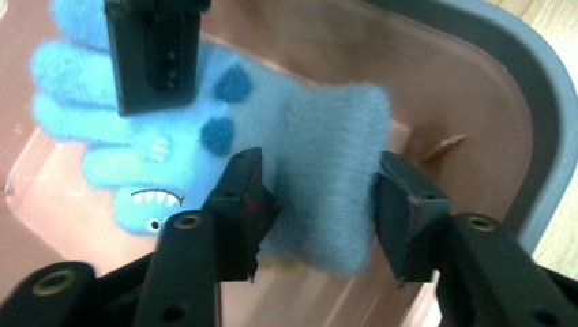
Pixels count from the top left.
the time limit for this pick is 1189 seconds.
**Which one is deeper in the image, the spot at pixel (237, 263) or the fuzzy light-blue glove @ (321, 156)? Reply in plain English.**
The more distant is the fuzzy light-blue glove @ (321, 156).

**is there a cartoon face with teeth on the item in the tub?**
yes, on the thumb

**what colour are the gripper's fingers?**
black

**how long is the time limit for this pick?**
1189 seconds

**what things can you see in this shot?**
a fuzzy blue glove in a pinkish tub with a grey rim, black gripper parts, and a bit of wood-look surface.

**How far does the pink tub @ (479, 89) lie from the point of view of this shot? Round it. Reply in plain English.**
Depth: 10 cm.

